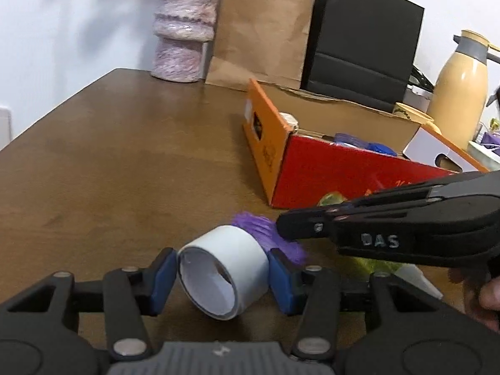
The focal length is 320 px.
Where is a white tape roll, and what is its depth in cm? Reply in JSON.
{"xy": [228, 262], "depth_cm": 13.2}
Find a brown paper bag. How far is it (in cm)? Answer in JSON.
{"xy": [263, 18], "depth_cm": 62.5}
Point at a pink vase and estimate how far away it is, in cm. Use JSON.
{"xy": [183, 24], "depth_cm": 57.1}
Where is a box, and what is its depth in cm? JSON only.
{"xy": [300, 166], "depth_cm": 25.5}
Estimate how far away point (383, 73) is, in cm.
63.1
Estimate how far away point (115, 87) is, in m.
0.533
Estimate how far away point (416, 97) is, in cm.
65.7
